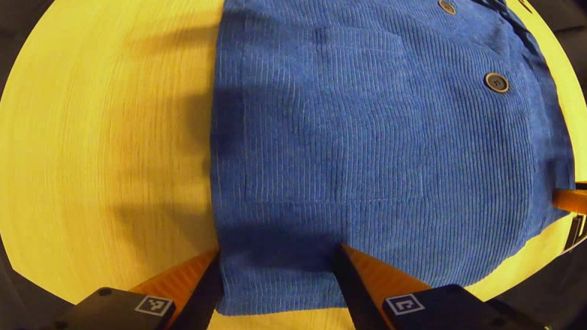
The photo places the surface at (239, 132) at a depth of fourteen centimetres.
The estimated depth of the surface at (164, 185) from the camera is fourteen centimetres.
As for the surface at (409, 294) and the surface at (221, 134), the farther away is the surface at (221, 134).
